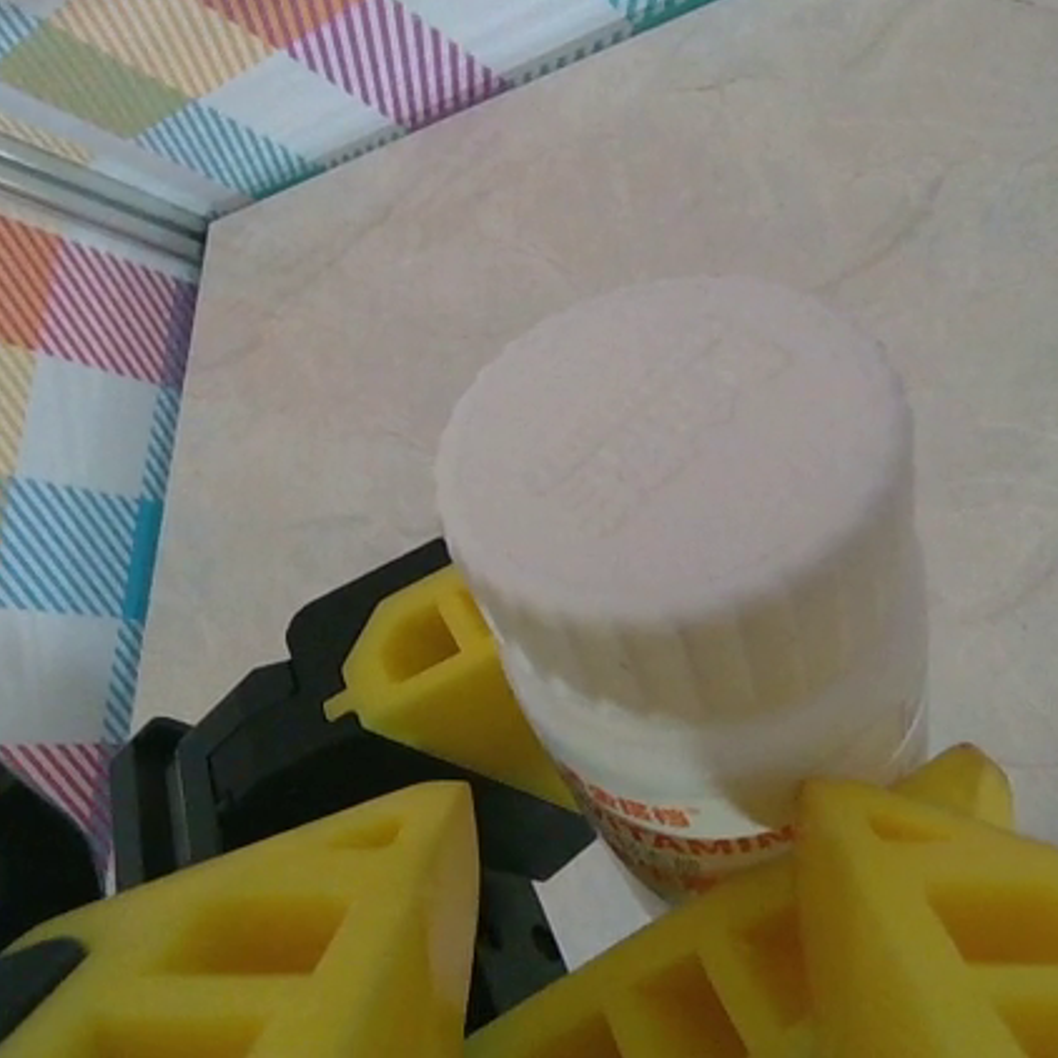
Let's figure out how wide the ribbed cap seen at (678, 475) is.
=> 3.8 cm.
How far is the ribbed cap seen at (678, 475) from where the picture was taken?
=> 7.8 cm.
